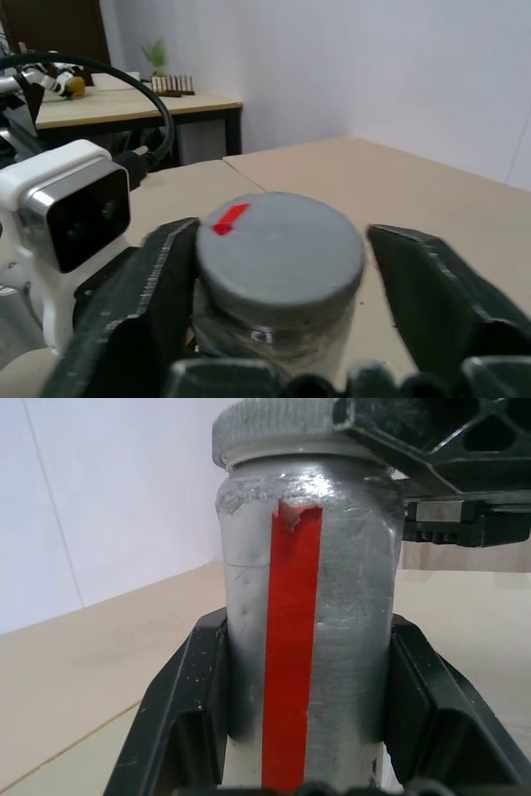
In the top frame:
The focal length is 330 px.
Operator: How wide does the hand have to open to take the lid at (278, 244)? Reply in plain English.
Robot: Around 4.2 centimetres, I'd say.
